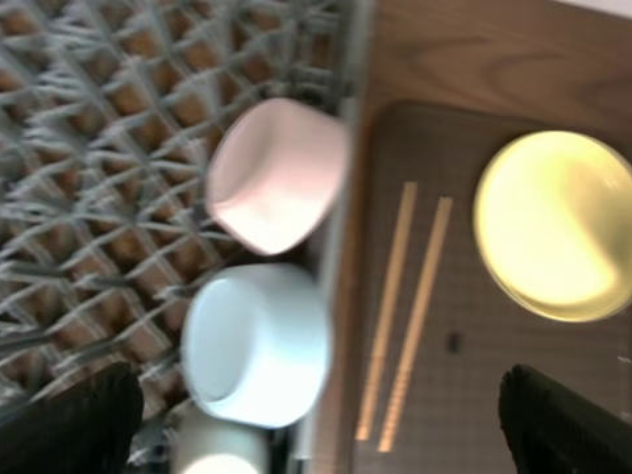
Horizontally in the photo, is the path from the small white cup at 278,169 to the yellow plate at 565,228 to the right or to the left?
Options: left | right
right
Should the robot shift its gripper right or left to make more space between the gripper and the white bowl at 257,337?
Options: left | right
right
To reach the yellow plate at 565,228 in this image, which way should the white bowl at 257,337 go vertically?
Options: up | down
up
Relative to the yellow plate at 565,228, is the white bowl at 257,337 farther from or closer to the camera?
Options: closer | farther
closer
